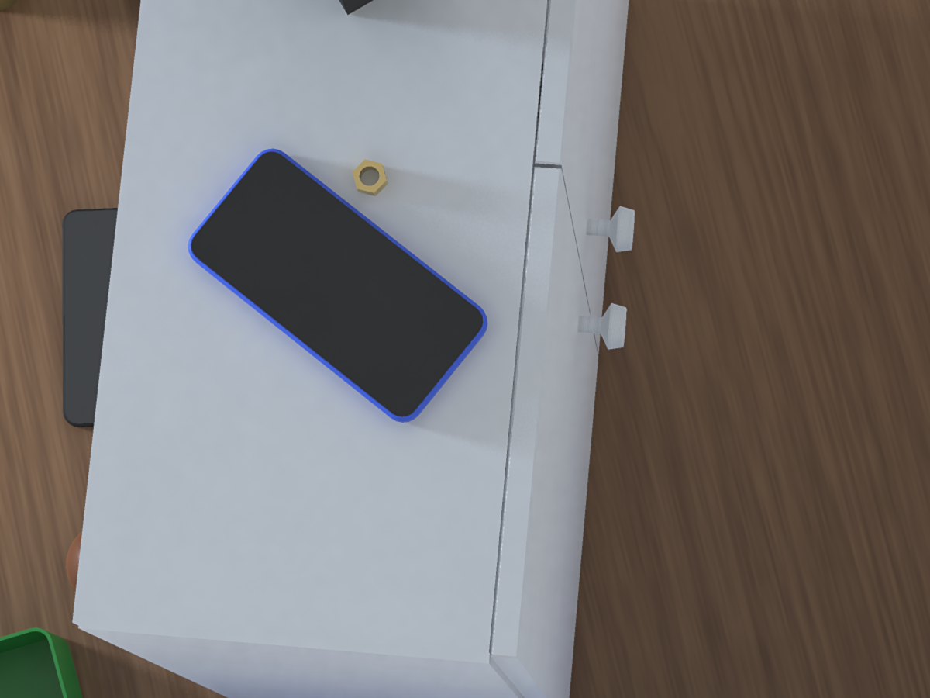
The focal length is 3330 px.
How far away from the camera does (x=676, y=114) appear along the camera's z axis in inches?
91.61

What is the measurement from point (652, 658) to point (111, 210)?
49.1 cm

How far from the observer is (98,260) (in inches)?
91.76

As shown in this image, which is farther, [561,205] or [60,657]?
[60,657]

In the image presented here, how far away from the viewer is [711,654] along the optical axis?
2261mm

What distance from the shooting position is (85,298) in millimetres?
2327

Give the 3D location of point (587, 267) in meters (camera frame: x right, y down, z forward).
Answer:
(0.076, -0.050, 2.066)

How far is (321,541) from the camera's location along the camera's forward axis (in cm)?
169.9

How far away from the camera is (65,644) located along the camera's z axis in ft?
7.494

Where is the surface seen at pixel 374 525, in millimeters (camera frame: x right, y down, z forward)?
(-46, 90, 1698)

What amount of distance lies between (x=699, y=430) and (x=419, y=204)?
0.607 metres

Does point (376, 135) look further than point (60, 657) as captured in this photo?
No

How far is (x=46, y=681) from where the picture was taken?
2288 mm

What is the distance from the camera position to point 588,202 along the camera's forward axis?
2015mm

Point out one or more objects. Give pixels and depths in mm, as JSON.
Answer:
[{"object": "phone", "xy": [338, 285], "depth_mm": 1712}]

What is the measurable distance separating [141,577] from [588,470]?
63.6 cm

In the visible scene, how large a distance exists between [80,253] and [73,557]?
0.222m
